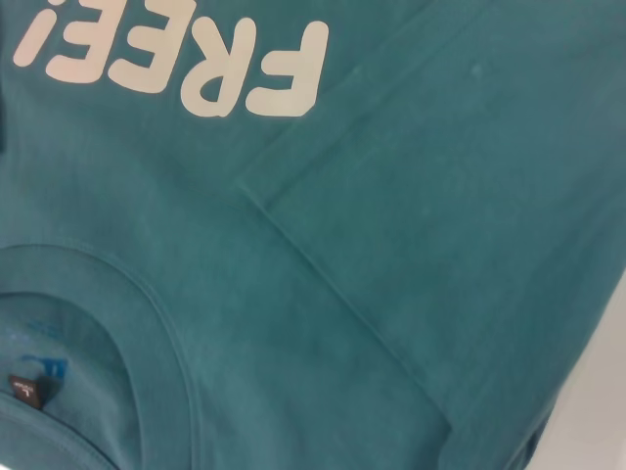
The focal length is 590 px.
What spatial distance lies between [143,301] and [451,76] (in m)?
0.172

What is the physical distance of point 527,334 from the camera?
226 mm

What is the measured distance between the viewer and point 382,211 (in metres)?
0.255

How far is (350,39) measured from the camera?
10.91 inches

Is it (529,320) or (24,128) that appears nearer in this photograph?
(529,320)

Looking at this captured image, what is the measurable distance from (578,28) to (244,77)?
0.150 meters

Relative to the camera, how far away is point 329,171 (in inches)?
10.46

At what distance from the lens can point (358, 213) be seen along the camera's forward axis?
0.258 metres

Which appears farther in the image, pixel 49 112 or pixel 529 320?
pixel 49 112

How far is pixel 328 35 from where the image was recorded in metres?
0.281

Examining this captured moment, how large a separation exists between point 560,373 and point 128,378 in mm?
181

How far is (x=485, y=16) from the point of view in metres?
0.263

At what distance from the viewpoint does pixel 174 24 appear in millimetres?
308

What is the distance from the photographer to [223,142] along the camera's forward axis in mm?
284

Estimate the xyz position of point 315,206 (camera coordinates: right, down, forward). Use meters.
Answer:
(-0.001, -0.015, 0.263)

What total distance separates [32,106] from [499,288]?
257 millimetres

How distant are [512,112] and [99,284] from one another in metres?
0.204

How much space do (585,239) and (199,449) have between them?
0.178 metres

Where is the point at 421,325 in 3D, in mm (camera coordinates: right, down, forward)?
(41, 34, 238)

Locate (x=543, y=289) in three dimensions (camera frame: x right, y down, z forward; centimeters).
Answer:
(8.6, 1.9, 22.8)
